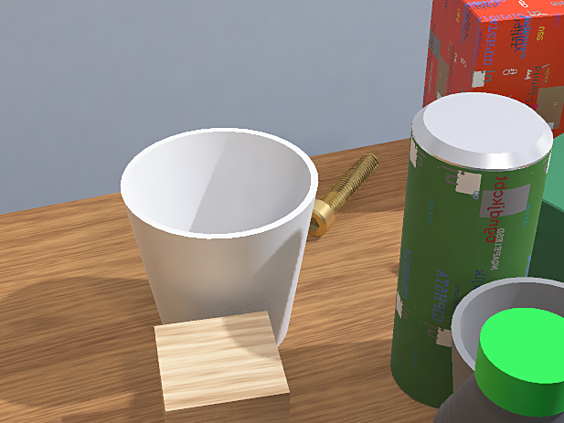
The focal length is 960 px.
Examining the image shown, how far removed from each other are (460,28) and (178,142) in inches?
6.52

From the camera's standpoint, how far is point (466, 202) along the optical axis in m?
0.350

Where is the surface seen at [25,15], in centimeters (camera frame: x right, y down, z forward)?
(-19.0, -14.5, 71.7)

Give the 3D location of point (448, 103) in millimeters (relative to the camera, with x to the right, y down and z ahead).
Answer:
(64, -42, 370)

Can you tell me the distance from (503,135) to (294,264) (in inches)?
4.51

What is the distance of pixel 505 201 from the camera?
34.9 centimetres

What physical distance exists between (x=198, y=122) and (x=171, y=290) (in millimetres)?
419

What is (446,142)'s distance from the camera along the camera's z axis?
34.7 cm

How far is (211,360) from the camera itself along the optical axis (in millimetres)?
380

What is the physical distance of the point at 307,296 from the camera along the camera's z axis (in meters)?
0.482

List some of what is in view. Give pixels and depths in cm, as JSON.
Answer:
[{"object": "block", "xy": [224, 398], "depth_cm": 36.3}, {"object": "can", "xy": [462, 224], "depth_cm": 35.6}, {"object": "bolt", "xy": [340, 195], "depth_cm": 53.0}]

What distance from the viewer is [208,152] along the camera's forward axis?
452 millimetres

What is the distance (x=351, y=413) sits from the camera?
1.375 ft

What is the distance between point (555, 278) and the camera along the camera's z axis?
462 mm
